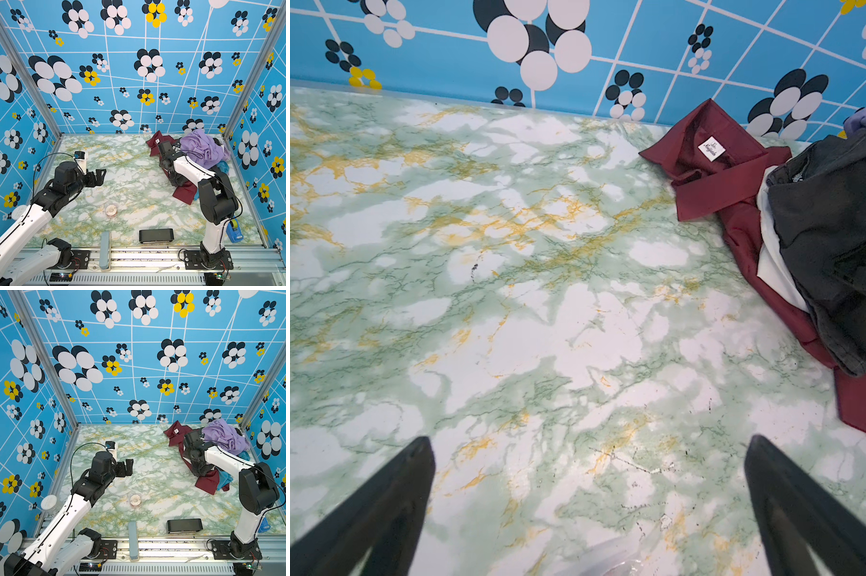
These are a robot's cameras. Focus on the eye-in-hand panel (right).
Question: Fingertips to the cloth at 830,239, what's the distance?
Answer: Around 0.420 meters, I'd say.

